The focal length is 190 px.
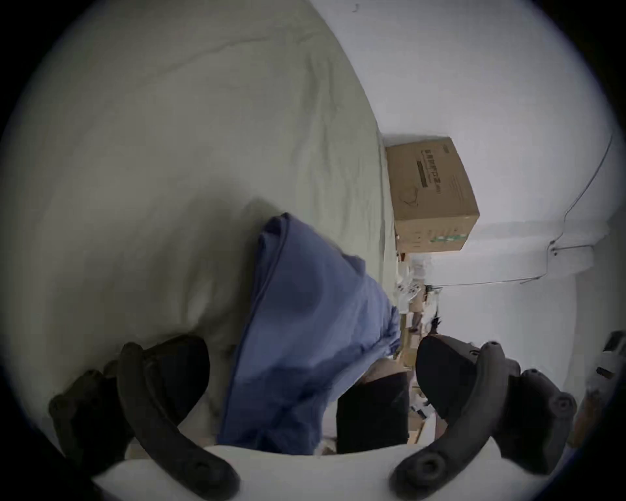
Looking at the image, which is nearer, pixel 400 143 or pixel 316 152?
pixel 316 152

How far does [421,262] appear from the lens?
1458 millimetres

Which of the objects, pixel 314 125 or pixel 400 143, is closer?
pixel 314 125

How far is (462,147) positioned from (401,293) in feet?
3.734

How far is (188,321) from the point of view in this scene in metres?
0.065

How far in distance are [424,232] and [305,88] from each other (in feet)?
3.459

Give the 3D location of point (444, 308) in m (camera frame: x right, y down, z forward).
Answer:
(2.159, 0.942, 2.463)

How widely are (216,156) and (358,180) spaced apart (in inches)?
10.80

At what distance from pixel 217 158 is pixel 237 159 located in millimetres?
14

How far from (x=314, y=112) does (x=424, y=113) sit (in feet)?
3.677

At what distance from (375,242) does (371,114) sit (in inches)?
29.62

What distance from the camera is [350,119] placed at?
322mm

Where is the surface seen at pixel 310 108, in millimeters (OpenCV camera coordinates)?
(-3, -162, 170)

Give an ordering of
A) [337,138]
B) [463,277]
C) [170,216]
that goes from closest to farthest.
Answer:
[170,216] → [337,138] → [463,277]

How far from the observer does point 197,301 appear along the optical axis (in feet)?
0.228

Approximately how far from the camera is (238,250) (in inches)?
3.63

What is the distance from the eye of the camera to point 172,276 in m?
0.062

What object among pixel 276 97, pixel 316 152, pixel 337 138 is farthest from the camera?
pixel 337 138

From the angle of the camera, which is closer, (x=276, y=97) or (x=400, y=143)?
(x=276, y=97)

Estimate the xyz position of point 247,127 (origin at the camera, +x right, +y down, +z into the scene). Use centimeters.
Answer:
(-4.1, -7.8, 9.6)

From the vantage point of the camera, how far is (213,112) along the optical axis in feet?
0.240

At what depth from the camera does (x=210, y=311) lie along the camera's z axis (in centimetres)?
7.5

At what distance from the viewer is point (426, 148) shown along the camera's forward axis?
952 mm
